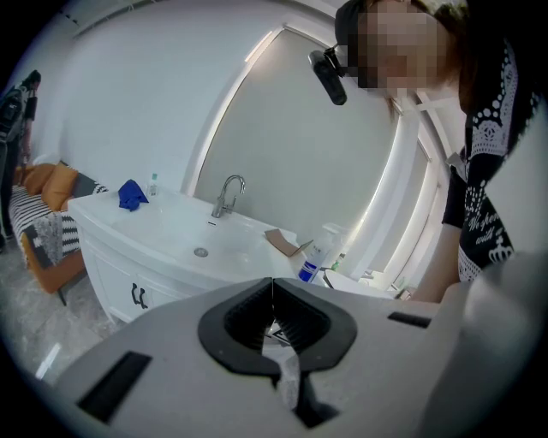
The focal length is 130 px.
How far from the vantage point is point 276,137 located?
2.762 feet

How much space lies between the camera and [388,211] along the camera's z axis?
3.388ft

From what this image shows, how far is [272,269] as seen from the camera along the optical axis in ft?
1.555

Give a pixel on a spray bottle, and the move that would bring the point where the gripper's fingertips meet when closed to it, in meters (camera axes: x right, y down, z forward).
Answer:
(314,256), offset (0.142, 0.087, 0.316)

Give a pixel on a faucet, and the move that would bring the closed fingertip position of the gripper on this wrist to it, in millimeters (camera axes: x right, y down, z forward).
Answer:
(217, 209), offset (-297, -90, 554)

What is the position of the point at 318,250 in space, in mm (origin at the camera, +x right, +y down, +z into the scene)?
(162, 118, 419)

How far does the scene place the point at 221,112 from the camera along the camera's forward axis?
2.314ft

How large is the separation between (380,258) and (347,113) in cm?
183.6

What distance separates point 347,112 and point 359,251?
53.04 inches

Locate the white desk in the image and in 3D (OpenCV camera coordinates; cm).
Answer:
(170, 230), at (-45.6, 6.6, 49.6)

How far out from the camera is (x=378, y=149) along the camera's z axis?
3.305ft

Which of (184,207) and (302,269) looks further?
(184,207)

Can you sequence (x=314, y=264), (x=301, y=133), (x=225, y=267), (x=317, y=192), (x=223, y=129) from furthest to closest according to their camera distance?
(x=317, y=192), (x=301, y=133), (x=223, y=129), (x=225, y=267), (x=314, y=264)

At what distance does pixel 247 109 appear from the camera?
0.751 metres

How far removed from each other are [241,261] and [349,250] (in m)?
1.224

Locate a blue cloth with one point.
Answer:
(132, 196)

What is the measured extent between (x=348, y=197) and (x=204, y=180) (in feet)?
4.000

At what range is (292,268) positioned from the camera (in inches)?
20.83

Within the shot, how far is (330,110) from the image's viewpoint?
32.77 inches

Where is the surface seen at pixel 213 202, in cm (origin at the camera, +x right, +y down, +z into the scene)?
(-42.0, -9.9, 88.7)

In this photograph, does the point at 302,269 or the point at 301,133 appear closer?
the point at 302,269
